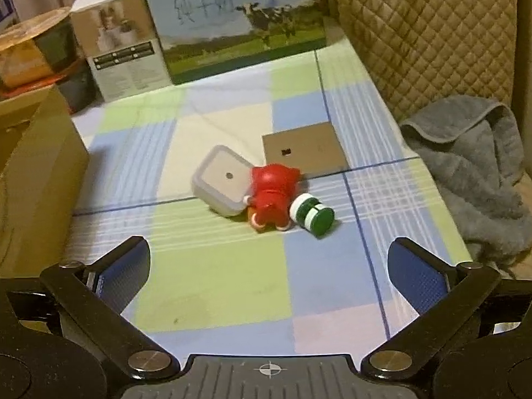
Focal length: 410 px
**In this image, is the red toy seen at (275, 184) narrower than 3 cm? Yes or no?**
No.

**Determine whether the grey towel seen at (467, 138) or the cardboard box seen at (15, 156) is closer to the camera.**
The cardboard box.

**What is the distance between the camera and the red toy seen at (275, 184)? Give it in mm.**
415 mm.

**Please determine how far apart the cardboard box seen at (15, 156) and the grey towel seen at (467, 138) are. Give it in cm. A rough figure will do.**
77 cm.

